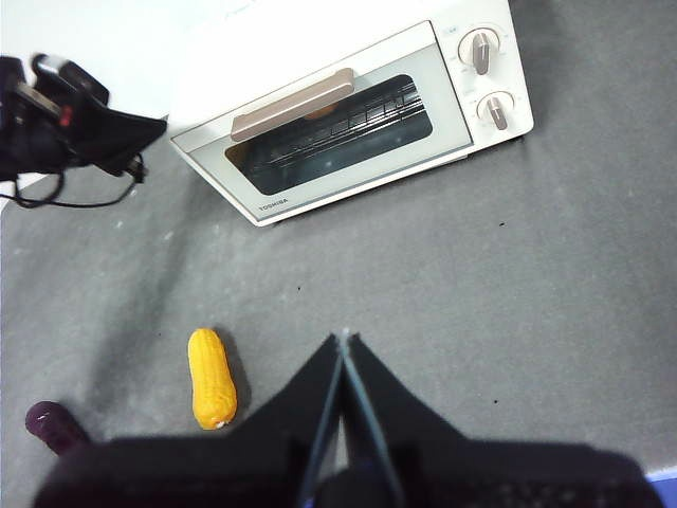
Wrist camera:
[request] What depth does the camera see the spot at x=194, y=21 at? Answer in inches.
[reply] 32 inches
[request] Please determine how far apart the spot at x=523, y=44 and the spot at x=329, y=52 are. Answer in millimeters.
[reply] 320 millimeters
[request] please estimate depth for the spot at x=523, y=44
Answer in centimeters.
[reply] 63 centimeters
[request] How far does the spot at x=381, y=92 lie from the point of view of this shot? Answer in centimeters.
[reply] 47 centimeters
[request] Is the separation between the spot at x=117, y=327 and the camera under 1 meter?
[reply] yes
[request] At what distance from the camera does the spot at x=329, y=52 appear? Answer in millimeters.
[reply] 443 millimeters
